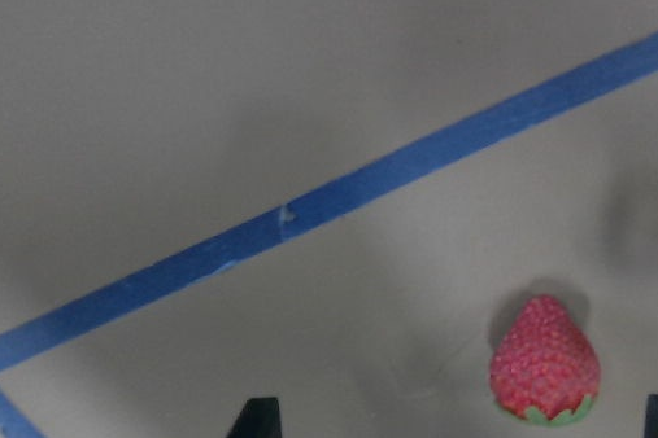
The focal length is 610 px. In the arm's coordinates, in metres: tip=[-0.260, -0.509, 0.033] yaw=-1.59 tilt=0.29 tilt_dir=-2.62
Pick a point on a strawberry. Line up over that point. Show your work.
Strawberry: at (544, 379)
Spot straight below the gripper: (441, 347)
Offset right in the picture ≈ 0.025 m
Offset up in the picture ≈ 0.002 m
Picture right, in the arm's axes = (cos(yaw), sin(yaw)) = (cos(-1.59), sin(-1.59)) = (-0.019, -1.000)
Picture up, in the arm's axes = (-sin(yaw), cos(yaw)) = (1.000, -0.019)
Move = offset right × picture right + offset up × picture up = 0.025 × (-0.019, -1.000) + 0.002 × (1.000, -0.019) = (0.002, -0.025) m
Goal = tip + move = (-0.260, -0.509) + (0.002, -0.025) = (-0.258, -0.534) m
Distance to move = √(0.002² + (-0.025)²) = 0.025 m
Already lined up (within 0.02 m)? 0.025 ≥ 0.02, so no
